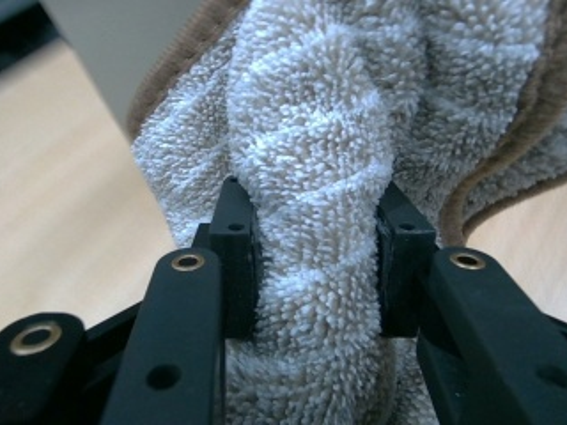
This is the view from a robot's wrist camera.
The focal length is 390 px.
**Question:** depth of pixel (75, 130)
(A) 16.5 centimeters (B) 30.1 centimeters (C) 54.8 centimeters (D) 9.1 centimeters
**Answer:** (B)

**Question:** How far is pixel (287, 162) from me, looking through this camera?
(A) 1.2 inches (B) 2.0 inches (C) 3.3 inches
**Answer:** (C)

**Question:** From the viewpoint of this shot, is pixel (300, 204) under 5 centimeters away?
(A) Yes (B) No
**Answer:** (B)

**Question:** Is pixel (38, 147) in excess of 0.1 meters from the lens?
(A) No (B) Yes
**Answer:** (B)

